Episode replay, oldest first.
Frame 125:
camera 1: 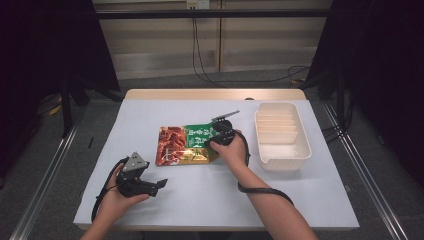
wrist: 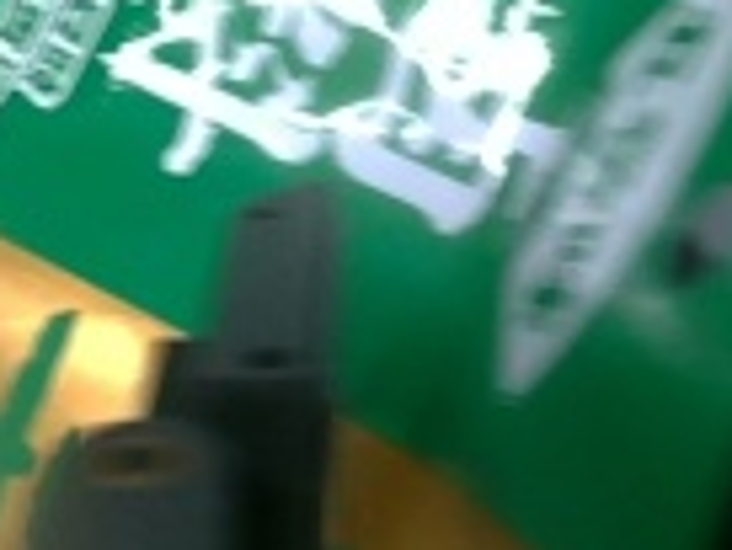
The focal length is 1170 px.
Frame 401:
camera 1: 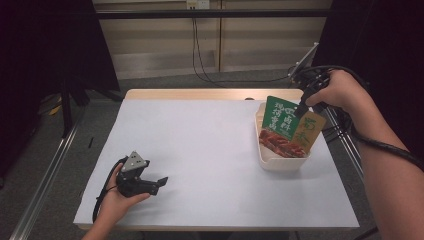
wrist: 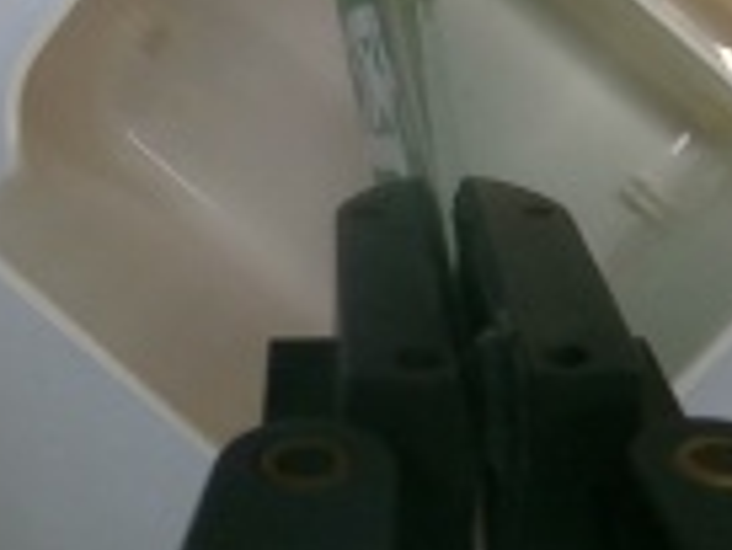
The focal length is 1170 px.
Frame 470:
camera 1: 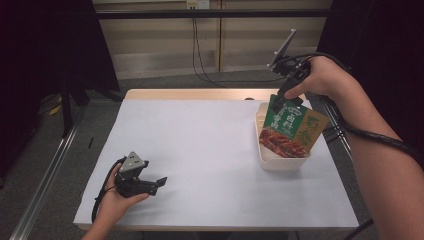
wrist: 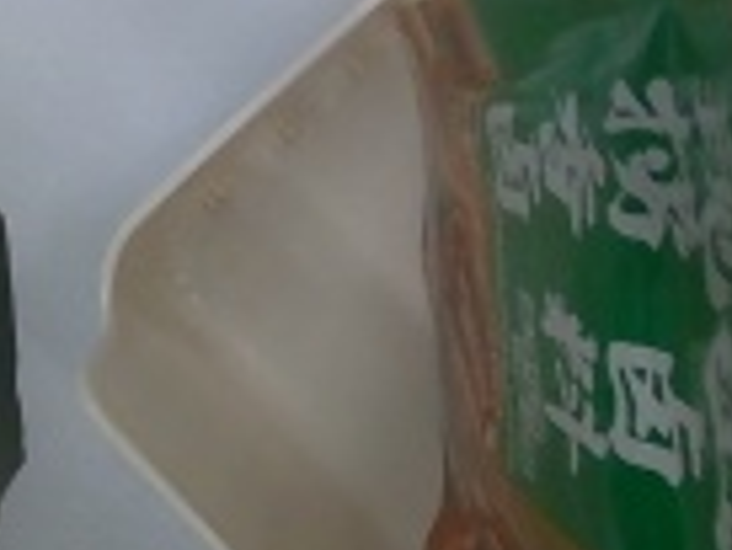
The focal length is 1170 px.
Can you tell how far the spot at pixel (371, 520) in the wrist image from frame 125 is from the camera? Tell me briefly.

Close to 90 millimeters.

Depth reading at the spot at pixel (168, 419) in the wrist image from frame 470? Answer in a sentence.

That's 278 millimeters.

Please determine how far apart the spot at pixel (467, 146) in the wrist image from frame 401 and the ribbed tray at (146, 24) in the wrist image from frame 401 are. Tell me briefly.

Close to 87 millimeters.

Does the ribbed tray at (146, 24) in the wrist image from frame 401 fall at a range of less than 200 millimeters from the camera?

No

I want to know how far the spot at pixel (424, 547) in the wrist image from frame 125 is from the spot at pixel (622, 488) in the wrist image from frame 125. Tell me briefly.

Roughly 16 millimeters in a straight line.

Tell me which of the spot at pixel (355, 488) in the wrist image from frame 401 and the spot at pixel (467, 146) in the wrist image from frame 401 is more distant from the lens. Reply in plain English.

the spot at pixel (467, 146) in the wrist image from frame 401

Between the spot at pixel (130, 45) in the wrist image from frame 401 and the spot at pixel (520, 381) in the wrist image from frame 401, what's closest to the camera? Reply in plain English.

Closer: the spot at pixel (520, 381) in the wrist image from frame 401

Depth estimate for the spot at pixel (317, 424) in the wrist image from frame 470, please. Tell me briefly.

Close to 342 millimeters.

